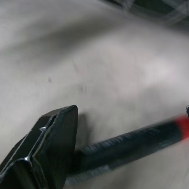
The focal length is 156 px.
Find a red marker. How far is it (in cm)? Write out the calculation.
Position in the image: (127, 148)
Edges: (121, 135), (131, 161)
Apparent size = sqrt((131 - 121)^2 + (161 - 135)^2) = 28 px
Physical size ≈ 1.7 cm
Distance from the camera = focal length * physical size / apparent size = 156 * 1.7 / 28 = 9.5 cm
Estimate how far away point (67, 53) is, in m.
0.129
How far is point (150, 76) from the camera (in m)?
0.134
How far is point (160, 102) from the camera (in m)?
0.124
